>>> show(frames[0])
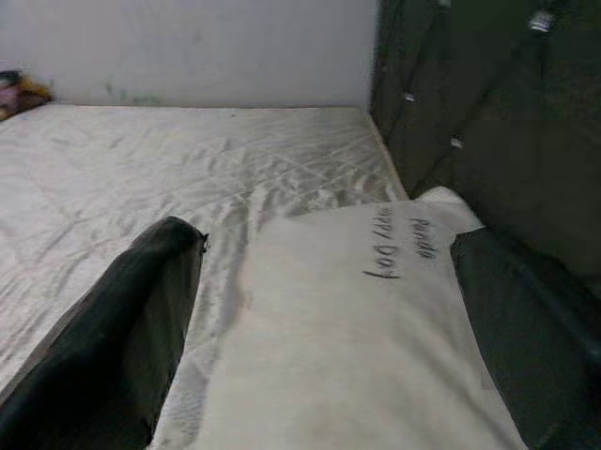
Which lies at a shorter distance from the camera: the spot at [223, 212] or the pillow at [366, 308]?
the pillow at [366, 308]
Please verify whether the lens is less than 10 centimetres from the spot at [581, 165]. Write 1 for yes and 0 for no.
0
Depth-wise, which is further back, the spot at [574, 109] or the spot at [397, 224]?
the spot at [397, 224]
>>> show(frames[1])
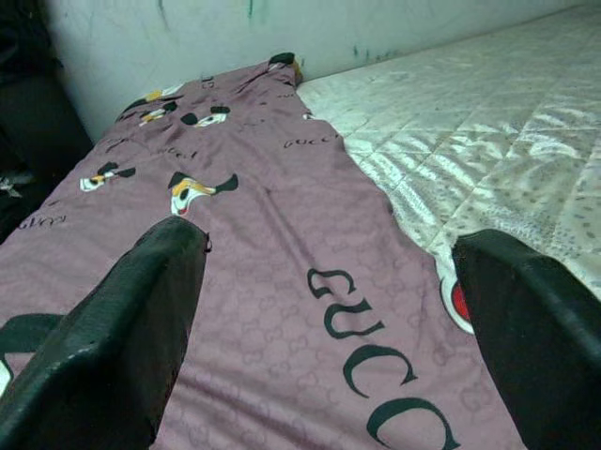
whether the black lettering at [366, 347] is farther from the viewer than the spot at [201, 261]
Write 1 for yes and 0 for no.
1
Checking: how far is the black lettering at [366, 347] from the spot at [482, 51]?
109 centimetres
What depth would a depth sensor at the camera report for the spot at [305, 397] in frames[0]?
26 centimetres
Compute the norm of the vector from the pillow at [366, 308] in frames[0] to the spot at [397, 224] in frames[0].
14 centimetres
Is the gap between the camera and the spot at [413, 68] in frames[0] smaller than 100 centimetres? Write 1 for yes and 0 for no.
1
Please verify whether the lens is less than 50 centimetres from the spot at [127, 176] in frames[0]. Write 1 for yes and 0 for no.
0
